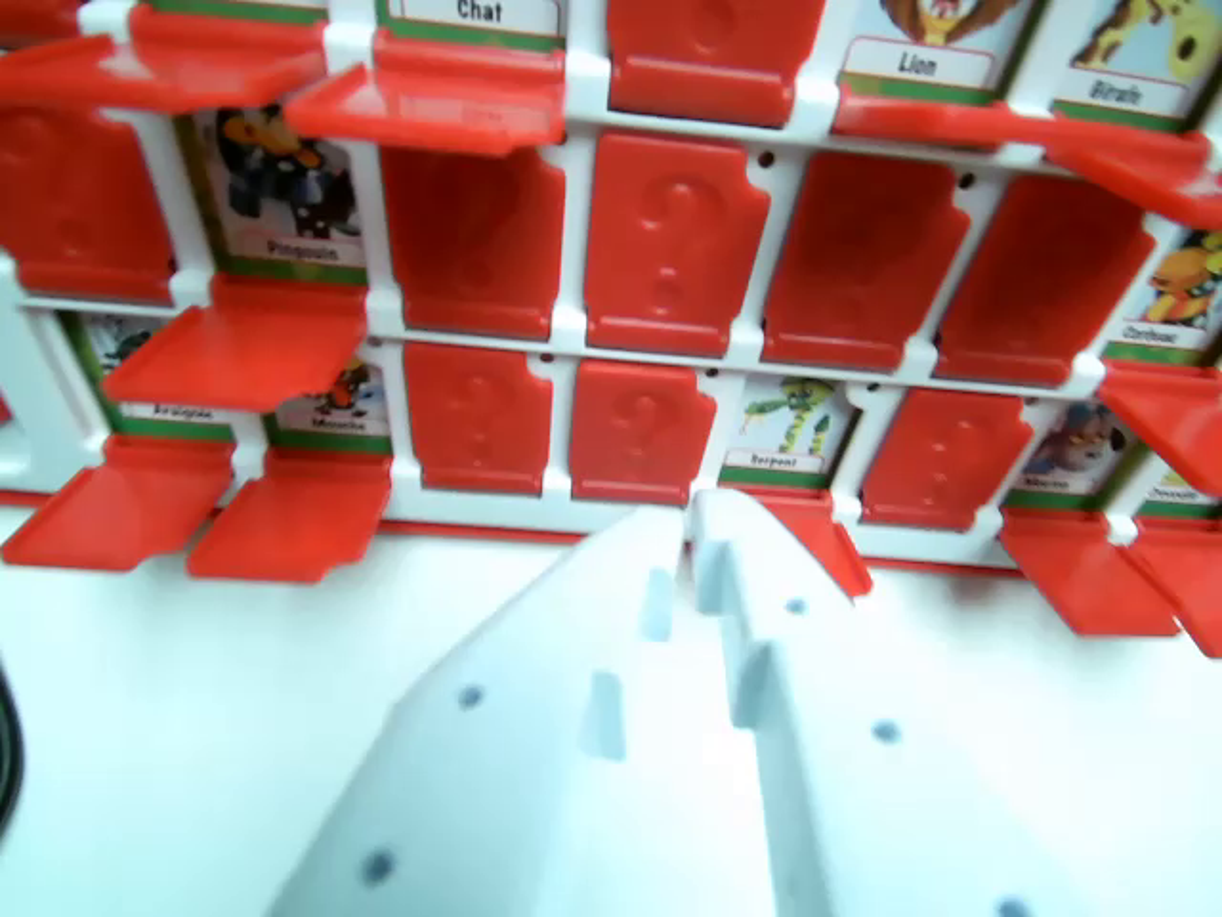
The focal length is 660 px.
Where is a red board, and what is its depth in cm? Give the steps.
Position in the image: (676, 224)
Edge pixels: (665, 351), (687, 140)
Size in pixels = sqrt((687 - 665)**2 + (351 - 140)**2) = 212 px
Actual size ~ 3.4 cm
Depth = focal length * actual size / size in pixels = 660 * 3.4 / 212 = 10.6 cm
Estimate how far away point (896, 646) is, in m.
0.161
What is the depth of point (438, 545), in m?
0.156
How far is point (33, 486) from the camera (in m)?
0.139
